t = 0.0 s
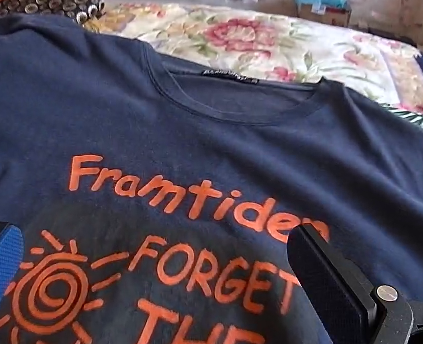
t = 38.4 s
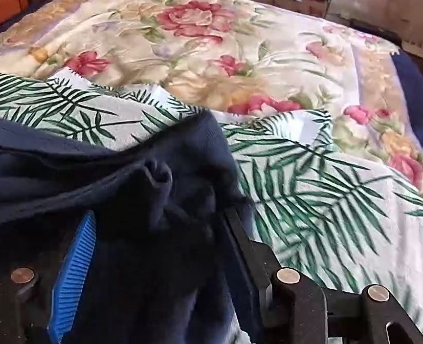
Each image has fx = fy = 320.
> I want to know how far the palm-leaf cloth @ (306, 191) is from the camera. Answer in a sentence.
Its depth is about 20 centimeters.
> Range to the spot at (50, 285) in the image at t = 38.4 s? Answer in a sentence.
The camera is 7 centimeters from the spot at (50, 285) in the image at t = 38.4 s.
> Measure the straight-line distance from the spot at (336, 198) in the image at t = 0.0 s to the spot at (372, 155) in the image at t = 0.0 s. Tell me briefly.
roughly 6 centimeters
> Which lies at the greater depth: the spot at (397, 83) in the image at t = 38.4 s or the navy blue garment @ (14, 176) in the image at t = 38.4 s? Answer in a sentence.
My answer is the spot at (397, 83) in the image at t = 38.4 s.
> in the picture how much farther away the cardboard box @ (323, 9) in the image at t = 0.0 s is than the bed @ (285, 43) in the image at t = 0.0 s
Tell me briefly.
Something like 46 centimeters.
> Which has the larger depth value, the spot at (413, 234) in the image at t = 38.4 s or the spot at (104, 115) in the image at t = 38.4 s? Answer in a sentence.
The spot at (104, 115) in the image at t = 38.4 s is further away.
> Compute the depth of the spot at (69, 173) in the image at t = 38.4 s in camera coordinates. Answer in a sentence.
The camera is 14 centimeters from the spot at (69, 173) in the image at t = 38.4 s.
